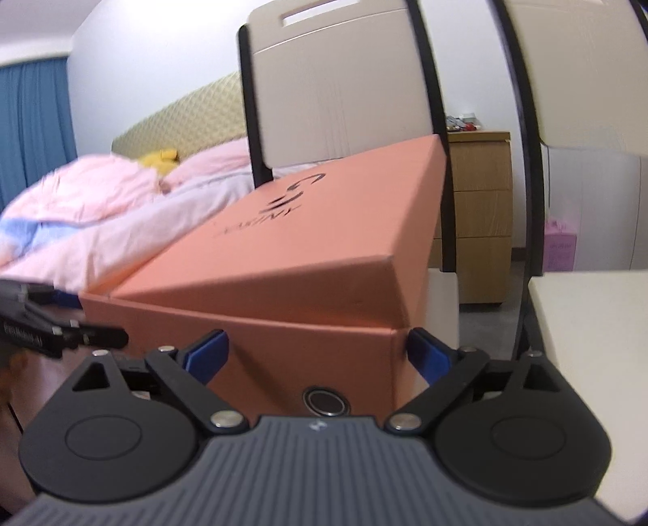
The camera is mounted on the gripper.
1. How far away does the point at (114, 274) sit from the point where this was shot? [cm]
30.2
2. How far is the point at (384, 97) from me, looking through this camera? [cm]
38.6
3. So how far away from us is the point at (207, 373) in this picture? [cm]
10.0
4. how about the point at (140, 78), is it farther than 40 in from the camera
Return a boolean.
True
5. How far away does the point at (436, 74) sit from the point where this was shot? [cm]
33.8
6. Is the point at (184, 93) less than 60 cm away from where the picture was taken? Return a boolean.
False
